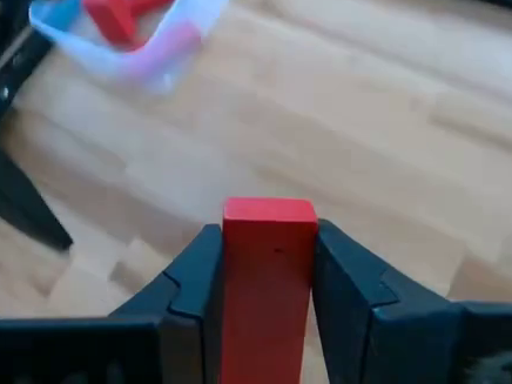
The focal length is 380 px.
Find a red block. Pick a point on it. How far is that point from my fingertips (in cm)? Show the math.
Where the fingertips would meet: pixel (264, 238), depth ≈ 10.9 cm
Red block: pixel (106, 6), depth ≈ 37.7 cm
Forward = object depth - fingertip depth = 37.7 - 10.9 = 26.8 cm
Right of the fingertips ≈ -13.1 cm
Down from the fingertips ≈ -18.5 cm
Distance = √(forward² + right² + down²) = √(26.8² + (-13.1)² + (-18.5)²) = 35.1 cm
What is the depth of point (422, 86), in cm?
35.6
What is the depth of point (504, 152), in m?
0.323
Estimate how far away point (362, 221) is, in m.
0.323
